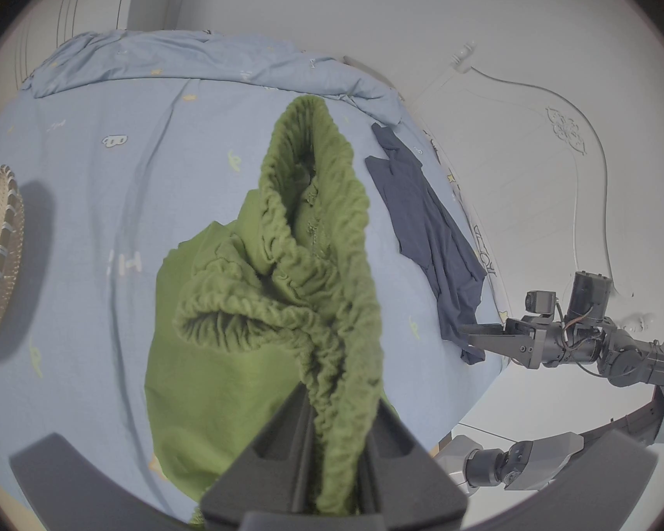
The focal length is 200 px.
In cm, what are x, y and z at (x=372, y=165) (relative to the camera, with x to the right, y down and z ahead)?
(10.7, -26.7, 49.9)

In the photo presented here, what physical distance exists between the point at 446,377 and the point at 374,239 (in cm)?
34.5

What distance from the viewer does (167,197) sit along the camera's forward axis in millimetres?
232

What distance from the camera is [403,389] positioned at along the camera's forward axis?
0.995 ft

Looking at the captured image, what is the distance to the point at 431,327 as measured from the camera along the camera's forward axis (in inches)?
15.56

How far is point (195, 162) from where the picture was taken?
0.27 m

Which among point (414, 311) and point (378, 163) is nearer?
point (414, 311)

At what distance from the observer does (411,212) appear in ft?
1.62

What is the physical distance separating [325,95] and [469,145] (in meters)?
0.66

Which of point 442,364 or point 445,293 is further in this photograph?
point 445,293

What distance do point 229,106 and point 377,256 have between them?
0.47 meters

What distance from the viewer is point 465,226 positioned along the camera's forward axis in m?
0.68

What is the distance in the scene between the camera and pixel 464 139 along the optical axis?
29.20 inches

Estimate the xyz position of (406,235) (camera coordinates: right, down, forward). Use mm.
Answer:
(174, -71, 450)

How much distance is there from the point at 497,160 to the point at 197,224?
100.9cm

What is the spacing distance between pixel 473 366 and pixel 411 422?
0.917 ft

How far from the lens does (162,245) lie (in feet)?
0.69

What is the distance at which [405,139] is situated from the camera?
0.73m

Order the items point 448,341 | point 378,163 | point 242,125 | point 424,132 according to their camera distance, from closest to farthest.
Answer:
1. point 242,125
2. point 448,341
3. point 378,163
4. point 424,132

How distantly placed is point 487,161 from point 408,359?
34.12 inches

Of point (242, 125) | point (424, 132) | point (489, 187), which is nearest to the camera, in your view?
point (242, 125)

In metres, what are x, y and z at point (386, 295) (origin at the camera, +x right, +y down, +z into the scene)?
(0.102, 0.055, 0.362)

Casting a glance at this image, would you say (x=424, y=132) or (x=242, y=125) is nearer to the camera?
(x=242, y=125)
